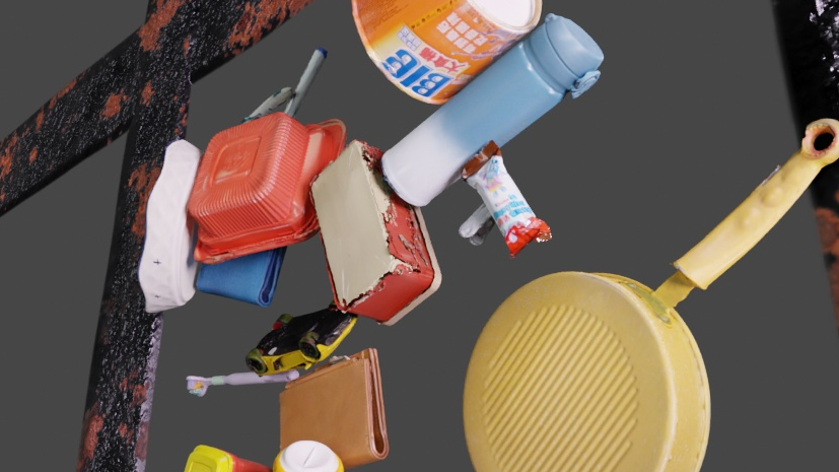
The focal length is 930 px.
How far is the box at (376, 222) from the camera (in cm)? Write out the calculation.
Opposite edges: (343, 149), (399, 319)
True span across the view ≈ 17.3 cm
Span in pixels = √((399 − 343)² + (319 − 149)²) = 179 px
Depth = focal length × true span / span in pixels = 930 × 17.3 / 179 = 89.9 cm
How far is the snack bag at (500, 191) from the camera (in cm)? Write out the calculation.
Opposite edges: (485, 144), (546, 241)
True span across the view ≈ 9.8 cm
Span in pixels = √((546 − 485)² + (241 − 144)²) = 115 px
Depth = focal length × true span / span in pixels = 930 × 9.8 / 115 = 79.3 cm
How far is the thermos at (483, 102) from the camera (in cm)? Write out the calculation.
Opposite edges: (396, 194), (588, 35)
True span across the view ≈ 22.2 cm
Span in pixels = √((588 − 396)² + (194 − 35)²) = 249 px
Depth = focal length × true span / span in pixels = 930 × 22.2 / 249 = 82.9 cm
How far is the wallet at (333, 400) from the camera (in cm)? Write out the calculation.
Opposite edges: (351, 354), (350, 468)
True span across the view ≈ 10.8 cm
Span in pixels = √((351 − 350)² + (468 − 354)²) = 114 px
Depth = focal length × true span / span in pixels = 930 × 10.8 / 114 = 88.1 cm
